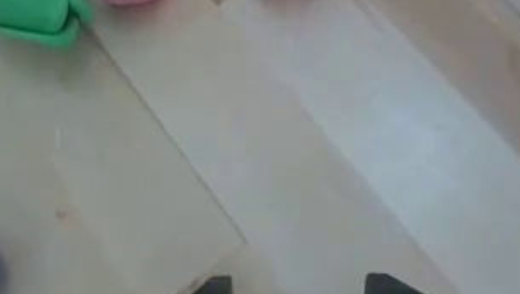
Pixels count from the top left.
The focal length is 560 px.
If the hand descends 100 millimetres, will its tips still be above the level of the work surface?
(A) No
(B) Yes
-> A
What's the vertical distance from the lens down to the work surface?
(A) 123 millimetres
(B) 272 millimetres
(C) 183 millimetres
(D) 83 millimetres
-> C
